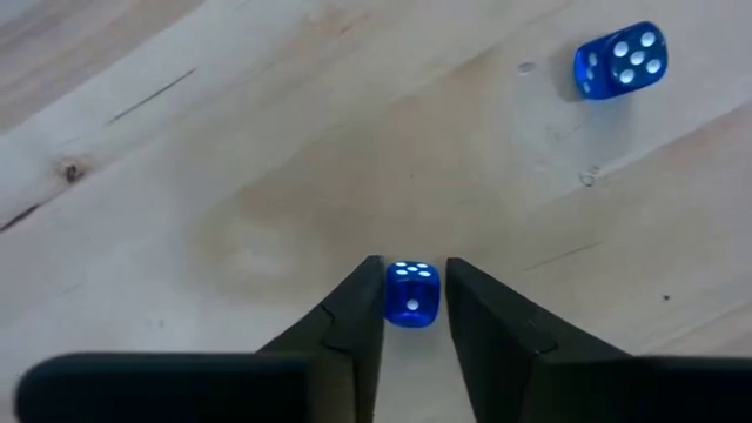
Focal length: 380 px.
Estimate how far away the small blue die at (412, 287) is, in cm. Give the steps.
True size ≈ 1.7 cm
Opposite edges: (412, 261), (412, 327)
Size in the image = 327 − 261 = 66 px
Distance from the camera = focal length × true size ÷ size in the image = 380 × 1.7 ÷ 66 = 9.8 cm
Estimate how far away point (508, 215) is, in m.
0.095
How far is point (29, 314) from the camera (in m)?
0.105
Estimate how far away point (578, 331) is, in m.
0.065
